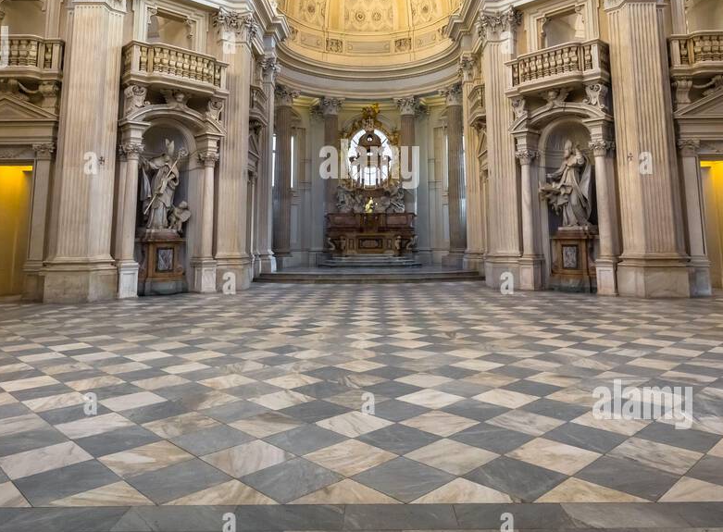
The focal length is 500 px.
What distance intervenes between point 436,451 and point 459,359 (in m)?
2.49

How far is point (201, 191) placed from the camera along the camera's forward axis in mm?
14183

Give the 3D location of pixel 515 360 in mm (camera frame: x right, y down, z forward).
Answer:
(1614, 956, 5411)

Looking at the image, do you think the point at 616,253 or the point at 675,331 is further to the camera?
the point at 616,253

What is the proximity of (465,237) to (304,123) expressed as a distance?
9.37 metres

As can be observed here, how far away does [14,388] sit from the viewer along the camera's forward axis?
14.7 feet

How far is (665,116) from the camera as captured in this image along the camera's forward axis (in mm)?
11789

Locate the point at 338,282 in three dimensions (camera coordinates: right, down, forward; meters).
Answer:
(-0.74, 0.45, 16.60)

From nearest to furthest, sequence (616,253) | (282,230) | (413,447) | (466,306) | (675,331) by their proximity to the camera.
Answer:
1. (413,447)
2. (675,331)
3. (466,306)
4. (616,253)
5. (282,230)

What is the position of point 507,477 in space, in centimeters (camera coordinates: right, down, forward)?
(76, 107, 273)

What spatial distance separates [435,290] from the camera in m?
13.6

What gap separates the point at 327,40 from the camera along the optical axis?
2361 centimetres

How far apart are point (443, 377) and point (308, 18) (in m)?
22.6

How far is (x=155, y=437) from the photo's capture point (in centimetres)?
336

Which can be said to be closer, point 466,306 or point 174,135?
point 466,306

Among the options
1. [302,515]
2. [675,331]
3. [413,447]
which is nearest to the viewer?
[302,515]

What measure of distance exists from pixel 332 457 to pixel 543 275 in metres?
12.3

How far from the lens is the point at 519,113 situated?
13.9 m

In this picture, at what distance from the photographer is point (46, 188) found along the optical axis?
40.2 feet

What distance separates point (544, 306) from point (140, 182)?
34.7 feet

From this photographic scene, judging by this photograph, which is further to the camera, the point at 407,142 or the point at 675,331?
the point at 407,142

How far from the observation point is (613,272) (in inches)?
488

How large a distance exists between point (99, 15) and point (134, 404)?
11.8 meters
